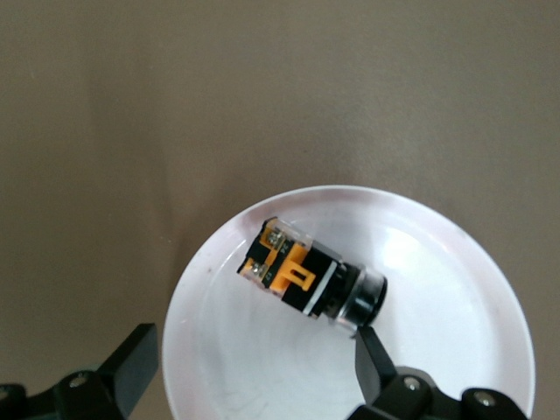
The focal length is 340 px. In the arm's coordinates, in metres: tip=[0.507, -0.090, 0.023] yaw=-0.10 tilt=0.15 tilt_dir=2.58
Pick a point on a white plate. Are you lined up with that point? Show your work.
White plate: at (246, 358)
Where the gripper would land: (268, 317)
Error right in the picture: about -0.014 m
Error up in the picture: about -0.024 m
Picture right, in the arm's axes = (cos(yaw), sin(yaw)) = (cos(-0.10), sin(-0.10)) = (0.995, -0.100)
Picture up, in the arm's axes = (-sin(yaw), cos(yaw)) = (0.100, 0.995)
Move = error right * picture right + error up * picture up = -0.014 * (0.995, -0.100) + (-0.024) * (0.100, 0.995) = (-0.016, -0.022) m
New position = tip + move = (0.507, -0.090) + (-0.016, -0.022) = (0.491, -0.112) m
Distance to move = sqrt((-0.016)^2 + (-0.022)^2) = 0.027 m
Lined up (within 0.02 m)? 0.027 >= 0.02, so no
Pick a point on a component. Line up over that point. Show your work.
Component: at (286, 262)
Where the gripper would land: (268, 317)
Error right in the picture: about 0.014 m
Error up in the picture: about 0.037 m
Picture right, in the arm's axes = (cos(yaw), sin(yaw)) = (cos(-0.10), sin(-0.10)) = (0.995, -0.100)
Picture up, in the arm's axes = (-sin(yaw), cos(yaw)) = (0.100, 0.995)
Move = error right * picture right + error up * picture up = 0.014 * (0.995, -0.100) + 0.037 * (0.100, 0.995) = (0.018, 0.035) m
New position = tip + move = (0.507, -0.090) + (0.018, 0.035) = (0.525, -0.055) m
Distance to move = sqrt(0.018^2 + 0.035^2) = 0.039 m
Lined up to begin with (within 0.02 m)? 0.039 >= 0.02, so no
